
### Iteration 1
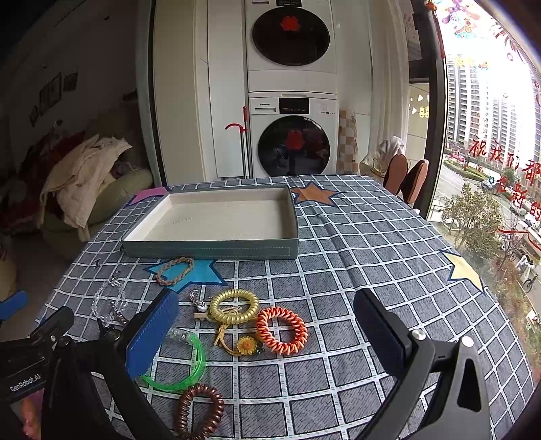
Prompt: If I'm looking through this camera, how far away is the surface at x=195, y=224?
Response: 38.9 centimeters.

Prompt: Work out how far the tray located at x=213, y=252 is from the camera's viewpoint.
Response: 29.4 centimeters.

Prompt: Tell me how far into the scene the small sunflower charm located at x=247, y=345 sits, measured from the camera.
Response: 17.8 centimeters.


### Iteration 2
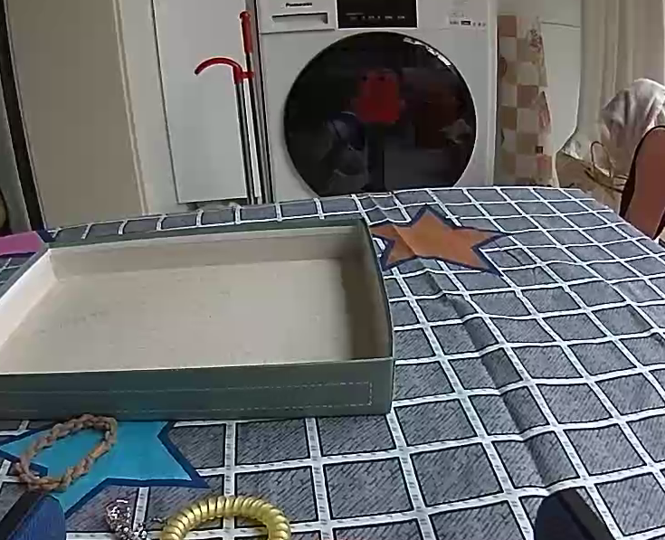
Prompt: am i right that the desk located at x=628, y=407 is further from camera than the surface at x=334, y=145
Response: No.


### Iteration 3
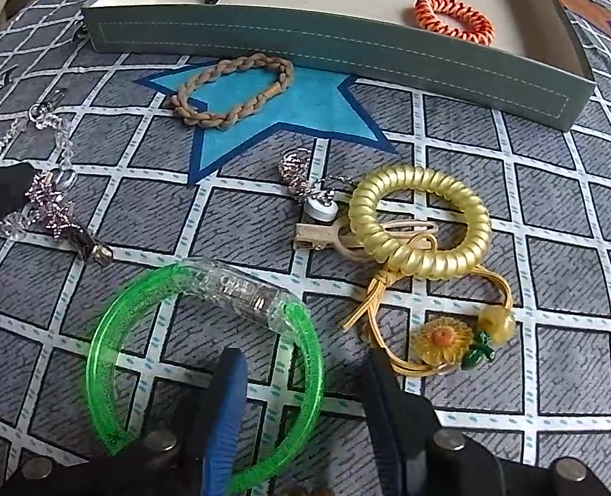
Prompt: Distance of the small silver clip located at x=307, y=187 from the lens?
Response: 16.3 centimeters.

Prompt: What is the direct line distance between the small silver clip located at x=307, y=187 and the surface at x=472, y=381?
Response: 9.4 centimeters.


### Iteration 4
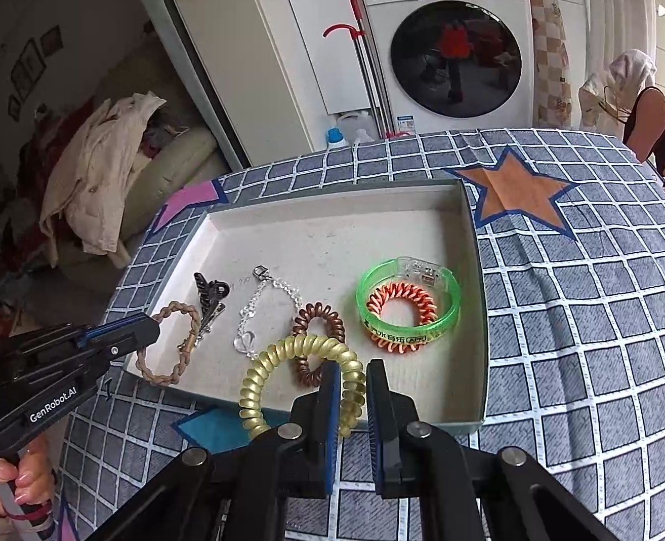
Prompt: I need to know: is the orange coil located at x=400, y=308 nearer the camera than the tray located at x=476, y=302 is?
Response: No.

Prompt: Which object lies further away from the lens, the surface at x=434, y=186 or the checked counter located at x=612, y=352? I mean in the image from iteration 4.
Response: The surface at x=434, y=186.

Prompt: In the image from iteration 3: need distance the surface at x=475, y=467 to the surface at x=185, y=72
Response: 22.0 centimeters.

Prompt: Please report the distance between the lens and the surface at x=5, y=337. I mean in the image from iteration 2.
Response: 37.7 centimeters.

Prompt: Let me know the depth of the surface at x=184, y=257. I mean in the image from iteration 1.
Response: 29.8 centimeters.

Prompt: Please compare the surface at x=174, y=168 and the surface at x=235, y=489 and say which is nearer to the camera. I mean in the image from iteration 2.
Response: The surface at x=235, y=489.

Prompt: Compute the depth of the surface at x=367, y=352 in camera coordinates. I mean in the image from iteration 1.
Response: 16.6 centimeters.

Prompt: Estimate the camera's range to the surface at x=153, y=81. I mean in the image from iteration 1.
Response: 83.4 centimeters.

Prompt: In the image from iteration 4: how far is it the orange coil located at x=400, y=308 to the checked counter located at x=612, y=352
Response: 17.1 centimeters.

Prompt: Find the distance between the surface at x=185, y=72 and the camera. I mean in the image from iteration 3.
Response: 20.8 centimeters.

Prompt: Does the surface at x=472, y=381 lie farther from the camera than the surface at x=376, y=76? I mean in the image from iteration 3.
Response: No.

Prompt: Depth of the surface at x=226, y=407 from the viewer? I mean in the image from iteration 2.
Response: 28.8 centimeters.

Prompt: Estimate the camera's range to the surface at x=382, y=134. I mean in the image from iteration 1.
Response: 106.5 centimeters.

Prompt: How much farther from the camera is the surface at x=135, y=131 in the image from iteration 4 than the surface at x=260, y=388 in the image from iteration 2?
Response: 60.1 centimeters.

